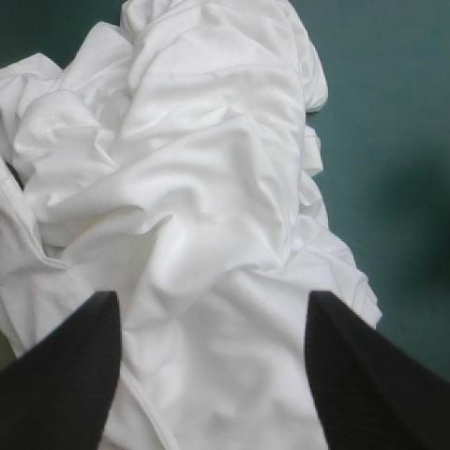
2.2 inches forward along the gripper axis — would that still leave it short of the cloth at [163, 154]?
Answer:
yes
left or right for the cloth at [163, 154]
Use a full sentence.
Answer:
To grasp the cloth at [163, 154], the jaws have to slide left.
